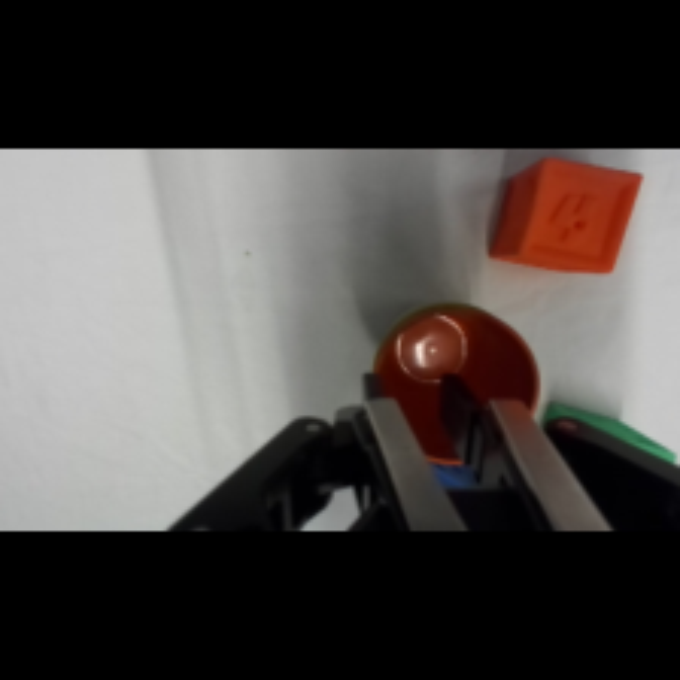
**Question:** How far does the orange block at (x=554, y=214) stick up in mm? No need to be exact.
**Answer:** 50

